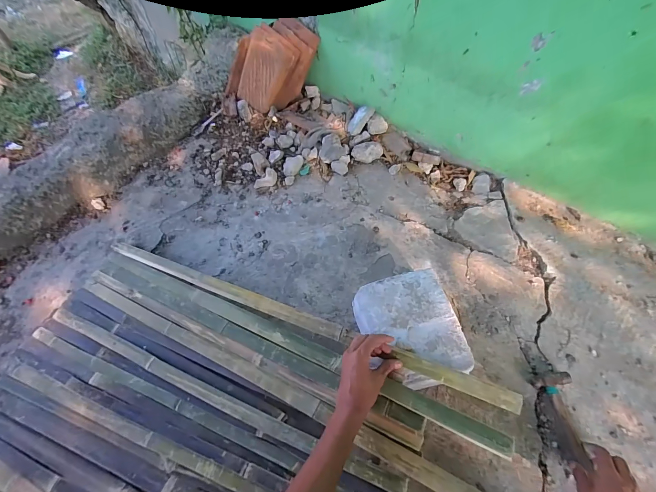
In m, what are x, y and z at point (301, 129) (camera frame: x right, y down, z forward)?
(-0.096, -0.432, 1.125)

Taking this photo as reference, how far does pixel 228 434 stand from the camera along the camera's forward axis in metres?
0.573

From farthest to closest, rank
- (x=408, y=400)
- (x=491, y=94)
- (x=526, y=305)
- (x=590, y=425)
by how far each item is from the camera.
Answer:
(x=491, y=94), (x=526, y=305), (x=590, y=425), (x=408, y=400)

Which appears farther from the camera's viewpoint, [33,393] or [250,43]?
[250,43]

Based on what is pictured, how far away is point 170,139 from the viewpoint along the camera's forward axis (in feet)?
3.745

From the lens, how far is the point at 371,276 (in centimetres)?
81.3

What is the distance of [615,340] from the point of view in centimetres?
68.2

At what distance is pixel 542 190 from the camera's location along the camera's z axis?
35.60 inches

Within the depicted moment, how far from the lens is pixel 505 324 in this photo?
715 mm

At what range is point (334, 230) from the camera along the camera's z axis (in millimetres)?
906

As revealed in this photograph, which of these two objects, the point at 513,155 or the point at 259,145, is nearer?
the point at 513,155

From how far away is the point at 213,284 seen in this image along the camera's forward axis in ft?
2.420

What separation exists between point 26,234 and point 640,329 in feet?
5.435

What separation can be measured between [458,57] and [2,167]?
2330mm

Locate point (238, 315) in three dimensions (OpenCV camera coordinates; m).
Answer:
(-0.202, 0.158, 0.686)

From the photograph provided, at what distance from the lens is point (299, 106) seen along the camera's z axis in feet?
4.006

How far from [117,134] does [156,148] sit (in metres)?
0.129

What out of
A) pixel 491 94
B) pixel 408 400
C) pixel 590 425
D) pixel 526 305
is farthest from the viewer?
pixel 491 94

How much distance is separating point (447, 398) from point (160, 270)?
0.751m

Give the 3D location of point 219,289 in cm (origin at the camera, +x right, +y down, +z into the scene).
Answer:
(-26.1, 10.4, 73.0)

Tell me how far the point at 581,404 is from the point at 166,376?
2.823ft

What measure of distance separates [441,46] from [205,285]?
0.887 metres

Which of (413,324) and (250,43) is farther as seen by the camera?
(250,43)
